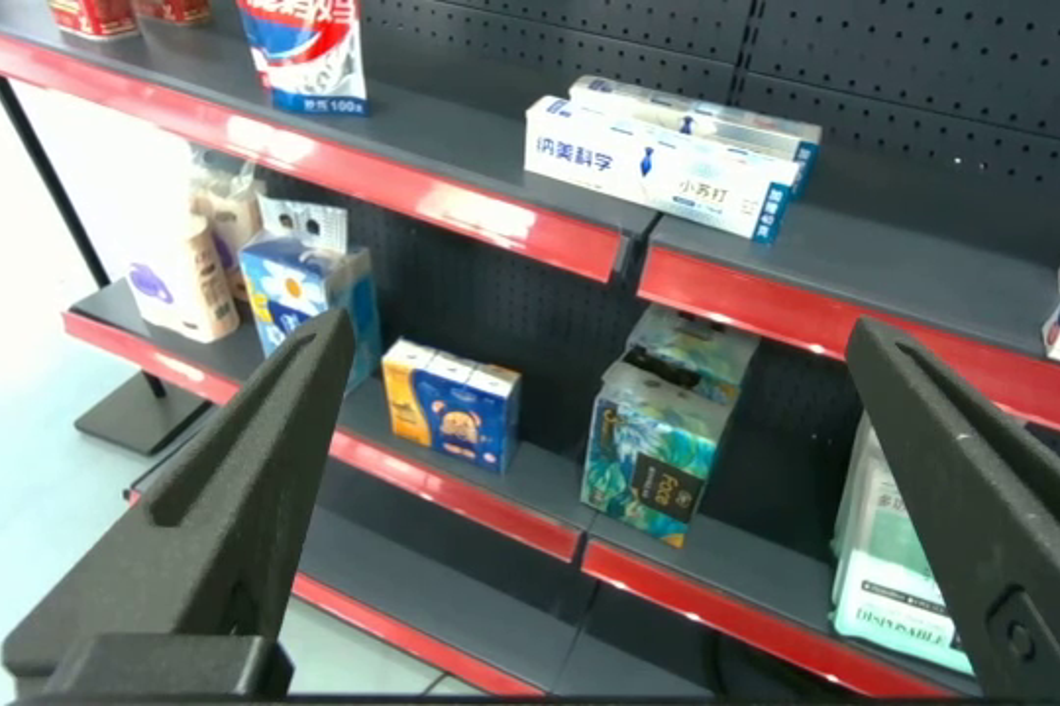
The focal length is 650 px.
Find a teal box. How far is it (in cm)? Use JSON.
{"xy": [303, 281], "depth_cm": 76.8}
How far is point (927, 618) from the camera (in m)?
0.678
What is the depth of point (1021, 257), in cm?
53.2
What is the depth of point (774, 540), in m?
0.786
